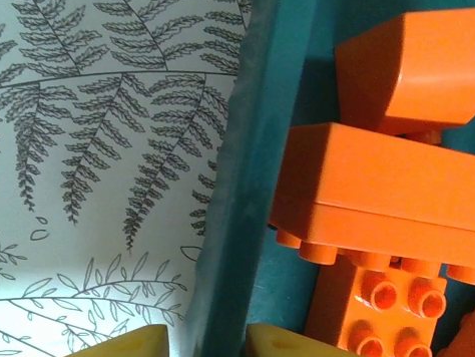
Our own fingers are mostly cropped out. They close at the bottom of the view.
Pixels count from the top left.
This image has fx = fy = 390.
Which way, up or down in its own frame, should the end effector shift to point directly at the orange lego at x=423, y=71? up
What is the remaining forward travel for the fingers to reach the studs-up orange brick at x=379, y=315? approx. 16 mm
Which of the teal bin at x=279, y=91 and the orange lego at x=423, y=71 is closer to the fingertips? the teal bin
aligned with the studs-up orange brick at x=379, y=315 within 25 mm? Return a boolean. false
